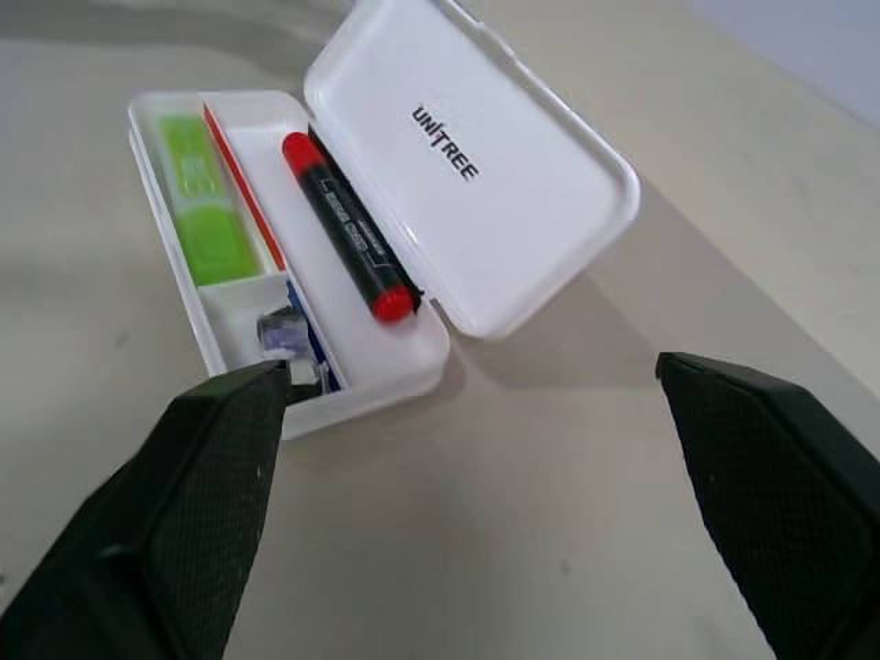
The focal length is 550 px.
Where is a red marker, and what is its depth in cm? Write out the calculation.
Location: (387, 294)
Edges: (329, 235), (363, 216)
Span in pixels = √((363 - 329)² + (235 - 216)²) = 39 px
Real span ≈ 1.7 cm
Depth = focal length · real span / span in pixels = 550 · 1.7 / 39 = 24.0 cm
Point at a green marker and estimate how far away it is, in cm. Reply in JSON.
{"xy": [217, 253], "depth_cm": 22.1}
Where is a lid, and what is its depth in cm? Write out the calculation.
Location: (487, 184)
Edges: (381, 225), (532, 75)
Span in pixels = √((532 - 381)² + (225 - 75)²) = 213 px
Real span ≈ 9.2 cm
Depth = focal length · real span / span in pixels = 550 · 9.2 / 213 = 23.8 cm
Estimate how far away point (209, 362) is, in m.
0.20
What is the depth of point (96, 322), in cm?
21.0
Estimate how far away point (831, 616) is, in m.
0.06
